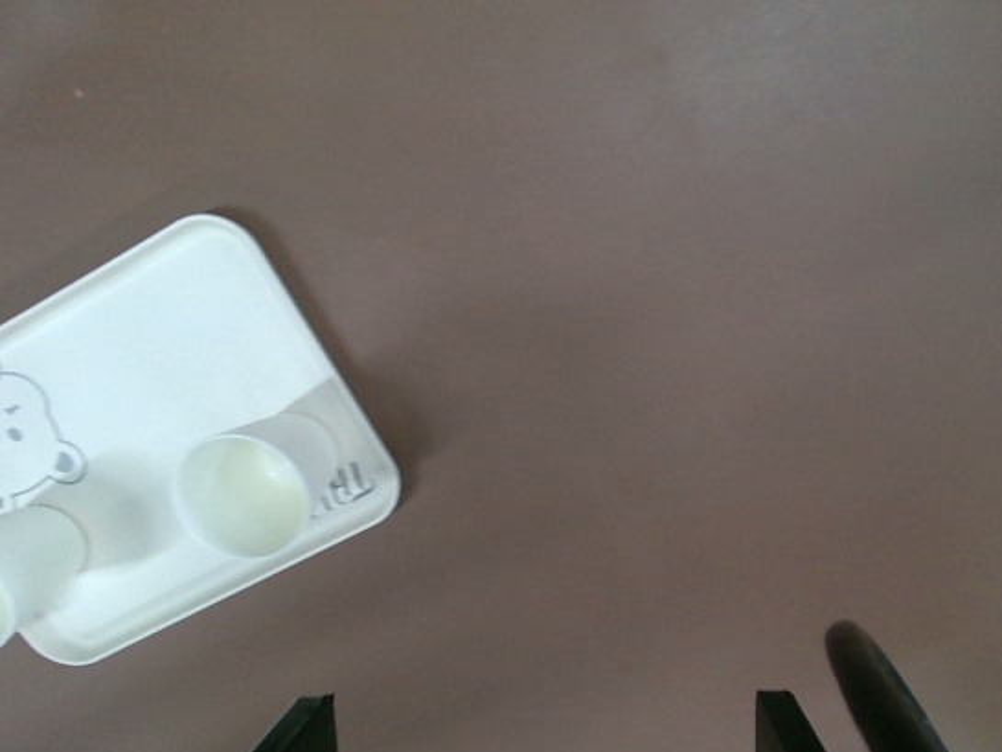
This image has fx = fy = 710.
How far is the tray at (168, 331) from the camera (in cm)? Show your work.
Physical size ~ 22.9 cm
Edges: (67, 287), (220, 598)
Size in the image = sqrt((220 - 67)**2 + (598 - 287)**2) = 347 px
Distance = focal length * physical size / size in the image = 710 * 22.9 / 347 = 46.9 cm
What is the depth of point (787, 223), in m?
0.428
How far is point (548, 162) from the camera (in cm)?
41.9
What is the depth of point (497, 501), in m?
0.487
